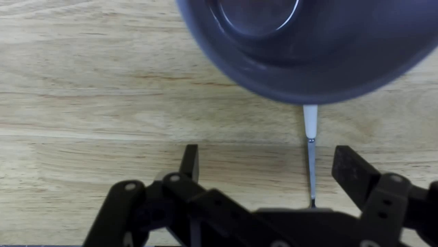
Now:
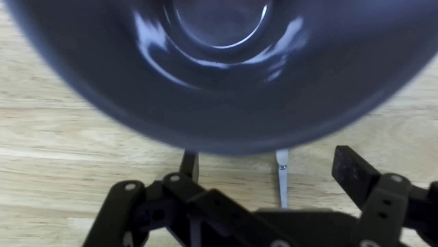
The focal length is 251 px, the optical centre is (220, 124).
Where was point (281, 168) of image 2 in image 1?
[310, 141]
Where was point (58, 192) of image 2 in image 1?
[114, 169]
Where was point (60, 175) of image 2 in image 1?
[116, 153]
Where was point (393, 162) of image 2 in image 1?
[411, 133]
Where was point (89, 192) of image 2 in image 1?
[141, 168]
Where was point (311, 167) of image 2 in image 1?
[336, 140]
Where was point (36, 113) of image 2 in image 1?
[97, 99]
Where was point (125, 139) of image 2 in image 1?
[172, 120]
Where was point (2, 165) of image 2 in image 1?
[67, 146]
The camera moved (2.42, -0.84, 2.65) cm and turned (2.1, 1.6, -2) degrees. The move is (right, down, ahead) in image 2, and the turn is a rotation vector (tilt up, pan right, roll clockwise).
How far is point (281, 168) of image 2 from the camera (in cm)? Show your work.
In image 1: (310, 141)
Lens distortion: small
Corrected for the turn = (310, 141) rotated by (-2.1, -1.6, 2) degrees = (302, 153)
Parallax in x = 302 - 281 = 21 px
Pixels from centre = 302 - 220 = 82 px
Depth = (focal length · move right - pixels from centre · move ahead) / parallax = (251 · 2.42 - 82 · 2.65) / 21 = (607.42 - 217.3) / 21 = 390.12 / 21 = 18.6 cm
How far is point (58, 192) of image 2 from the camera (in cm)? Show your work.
In image 1: (114, 169)
Lens distortion: small
Corrected for the turn = (114, 169) rotated by (-2.1, -1.6, 2) degrees = (103, 175)
Parallax in x = 103 - 58 = 45 px
Pixels from centre = 103 - 220 = -117 px
Depth = (focal length · move right - pixels from centre · move ahead) / parallax = (251 · 2.42 - (-117) · 2.65) / 45 = (607.42 - (-310.05)) / 45 = 917.47 / 45 = 20.4 cm
